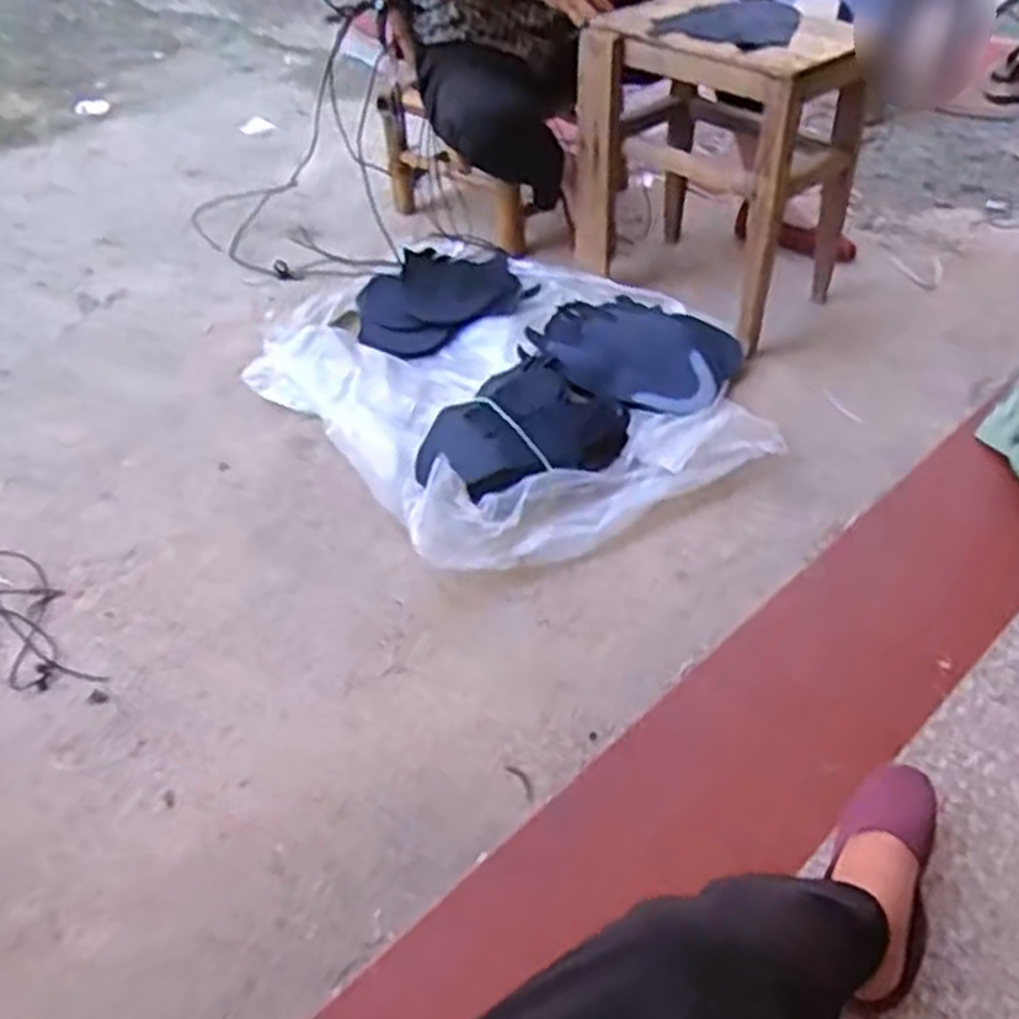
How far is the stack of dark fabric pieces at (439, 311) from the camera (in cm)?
164.6
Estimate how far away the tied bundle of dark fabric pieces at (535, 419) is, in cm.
130.8
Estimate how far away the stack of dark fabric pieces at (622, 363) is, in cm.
147.6
